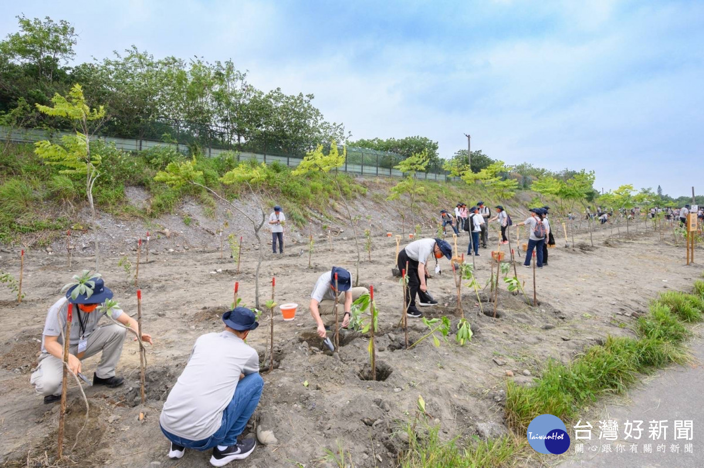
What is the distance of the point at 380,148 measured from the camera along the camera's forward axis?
36.8 m

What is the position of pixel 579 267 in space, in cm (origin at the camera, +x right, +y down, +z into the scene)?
(608, 88, 958)

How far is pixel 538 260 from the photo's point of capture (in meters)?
9.25

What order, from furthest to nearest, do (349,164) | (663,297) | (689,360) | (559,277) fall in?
(349,164) > (559,277) > (663,297) > (689,360)

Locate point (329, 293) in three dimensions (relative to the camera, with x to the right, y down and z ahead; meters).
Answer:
(-0.29, 0.76, 4.59)

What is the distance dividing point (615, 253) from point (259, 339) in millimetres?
13131

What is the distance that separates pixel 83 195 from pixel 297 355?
37.8 ft

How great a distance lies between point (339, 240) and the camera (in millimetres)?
14930

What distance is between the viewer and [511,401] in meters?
3.12

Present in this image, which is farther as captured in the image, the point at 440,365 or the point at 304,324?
the point at 304,324

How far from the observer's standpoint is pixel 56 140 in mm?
13594

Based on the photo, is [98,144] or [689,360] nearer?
[689,360]

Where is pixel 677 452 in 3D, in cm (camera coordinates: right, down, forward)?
(251, 168, 276)

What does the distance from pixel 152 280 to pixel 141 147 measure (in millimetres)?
11908

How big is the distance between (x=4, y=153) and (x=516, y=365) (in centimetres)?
1613

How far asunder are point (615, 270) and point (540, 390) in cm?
772

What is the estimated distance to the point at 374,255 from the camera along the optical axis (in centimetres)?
1126

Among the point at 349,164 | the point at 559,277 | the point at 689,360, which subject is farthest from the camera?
the point at 349,164

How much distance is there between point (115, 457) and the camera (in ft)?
7.95

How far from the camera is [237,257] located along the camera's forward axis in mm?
8812

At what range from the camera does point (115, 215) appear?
11.8 meters

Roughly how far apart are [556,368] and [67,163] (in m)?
8.28

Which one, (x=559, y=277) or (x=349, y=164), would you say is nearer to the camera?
(x=559, y=277)
